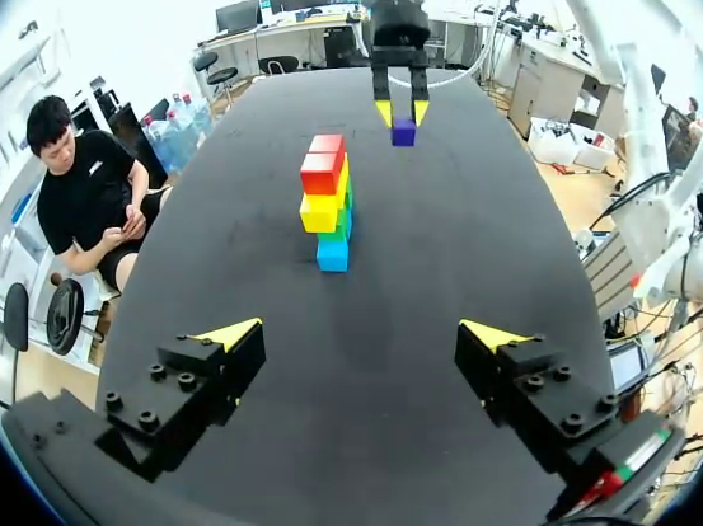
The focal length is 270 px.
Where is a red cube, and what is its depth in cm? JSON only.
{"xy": [319, 170], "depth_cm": 23.8}
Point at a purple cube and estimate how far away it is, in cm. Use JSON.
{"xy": [404, 126], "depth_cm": 32.7}
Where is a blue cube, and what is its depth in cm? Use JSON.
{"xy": [334, 252], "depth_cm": 28.5}
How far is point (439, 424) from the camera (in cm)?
19.3
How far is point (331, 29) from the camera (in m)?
1.987
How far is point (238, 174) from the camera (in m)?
0.429
